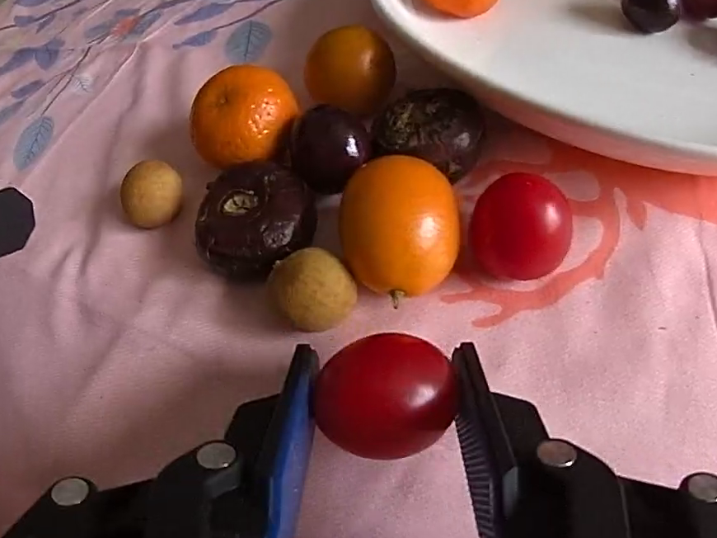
Looking through the camera, the kumquat at pixel (400, 224) is about 133 mm away.
The real-world width of the kumquat at pixel (400, 224) is close to 34 mm.
The camera sees the red tomato at pixel (385, 396) at a depth of 100 mm.
